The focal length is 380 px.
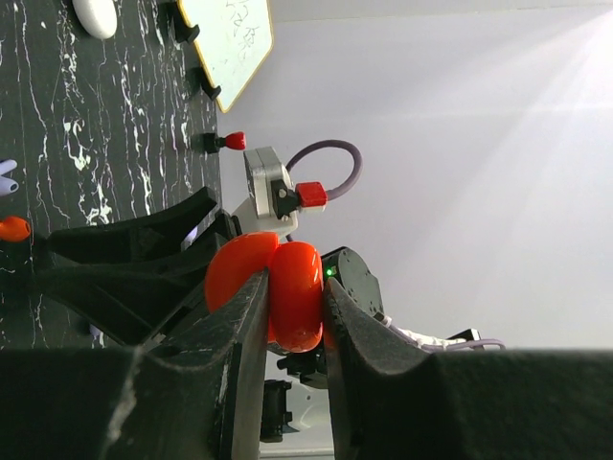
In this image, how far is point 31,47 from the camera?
0.871 feet

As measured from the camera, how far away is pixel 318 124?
875mm

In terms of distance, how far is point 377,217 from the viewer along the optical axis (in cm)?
86.7

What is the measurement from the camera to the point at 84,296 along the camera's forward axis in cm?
24.0

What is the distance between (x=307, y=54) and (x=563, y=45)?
23.25 inches

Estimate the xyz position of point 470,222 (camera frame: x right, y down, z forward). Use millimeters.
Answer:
(391, -22, 854)

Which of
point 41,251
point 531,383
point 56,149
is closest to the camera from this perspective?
point 531,383

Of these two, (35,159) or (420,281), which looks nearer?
(35,159)

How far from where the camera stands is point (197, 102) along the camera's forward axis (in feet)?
2.267

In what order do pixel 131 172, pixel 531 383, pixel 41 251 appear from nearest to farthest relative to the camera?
pixel 531 383
pixel 41 251
pixel 131 172

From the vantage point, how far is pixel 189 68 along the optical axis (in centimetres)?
64.9

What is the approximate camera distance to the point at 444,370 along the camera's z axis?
0.033 meters

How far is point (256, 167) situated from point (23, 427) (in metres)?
0.233

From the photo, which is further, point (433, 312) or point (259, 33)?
point (433, 312)

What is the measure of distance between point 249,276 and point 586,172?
97.8 centimetres

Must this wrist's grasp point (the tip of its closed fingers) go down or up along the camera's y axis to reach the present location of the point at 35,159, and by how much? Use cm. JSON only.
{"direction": "up", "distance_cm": 7.0}

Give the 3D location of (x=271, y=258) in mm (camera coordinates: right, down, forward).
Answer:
(-11, 10, 146)

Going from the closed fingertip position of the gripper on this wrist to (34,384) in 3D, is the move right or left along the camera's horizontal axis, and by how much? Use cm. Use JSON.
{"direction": "left", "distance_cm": 2.1}

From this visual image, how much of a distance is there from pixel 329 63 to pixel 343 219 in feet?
1.205

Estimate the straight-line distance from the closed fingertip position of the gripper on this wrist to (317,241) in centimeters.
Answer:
72.7

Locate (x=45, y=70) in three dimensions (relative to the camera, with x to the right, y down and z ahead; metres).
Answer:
(-0.190, -0.121, 0.278)

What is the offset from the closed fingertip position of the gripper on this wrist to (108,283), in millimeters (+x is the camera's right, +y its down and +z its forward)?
(-120, 13, 90)

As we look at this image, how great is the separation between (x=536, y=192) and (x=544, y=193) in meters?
0.017

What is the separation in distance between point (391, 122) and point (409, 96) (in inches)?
2.92

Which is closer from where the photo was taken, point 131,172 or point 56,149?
point 56,149

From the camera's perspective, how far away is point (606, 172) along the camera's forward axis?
840mm

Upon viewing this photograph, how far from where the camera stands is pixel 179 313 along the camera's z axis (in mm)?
263
